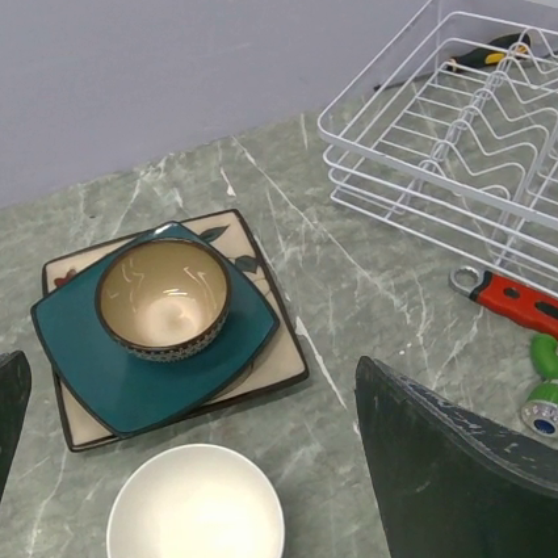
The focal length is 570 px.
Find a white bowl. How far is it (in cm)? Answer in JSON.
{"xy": [197, 520], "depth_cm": 41.3}
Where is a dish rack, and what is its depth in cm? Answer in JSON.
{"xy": [487, 159], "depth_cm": 61.9}
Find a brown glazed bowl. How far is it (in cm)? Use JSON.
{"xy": [163, 292], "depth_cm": 50.3}
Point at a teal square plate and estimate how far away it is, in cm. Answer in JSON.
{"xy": [135, 393], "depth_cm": 46.9}
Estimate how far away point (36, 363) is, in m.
0.536
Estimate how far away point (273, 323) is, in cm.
49.4
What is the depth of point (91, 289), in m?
0.530
